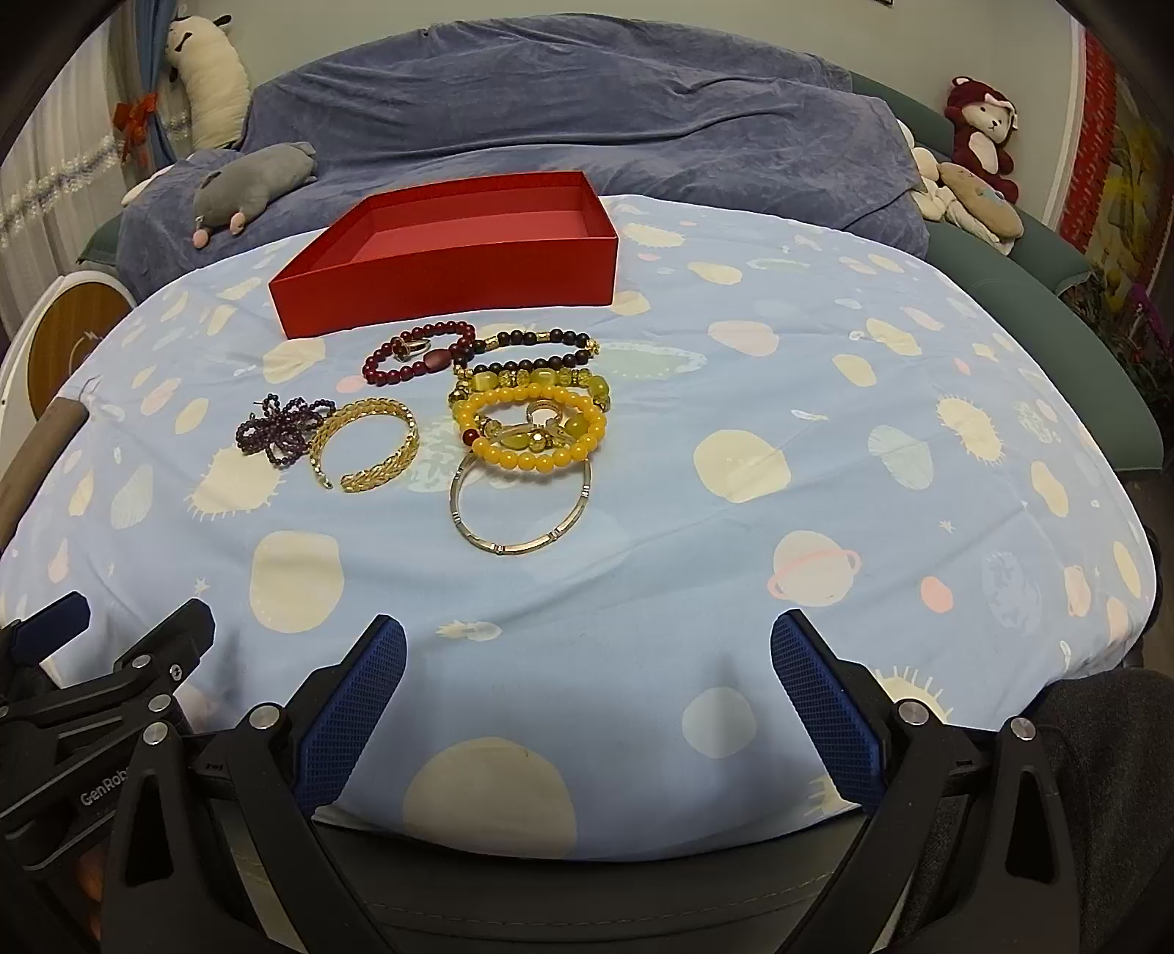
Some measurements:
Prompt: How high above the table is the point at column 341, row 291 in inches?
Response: 1.2

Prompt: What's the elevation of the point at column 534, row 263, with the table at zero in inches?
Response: 1.3

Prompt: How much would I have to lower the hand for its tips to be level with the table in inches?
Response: 0.8

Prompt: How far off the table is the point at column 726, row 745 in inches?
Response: 0.0

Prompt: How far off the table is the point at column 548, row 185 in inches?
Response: 1.3

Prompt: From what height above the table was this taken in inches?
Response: 5.7

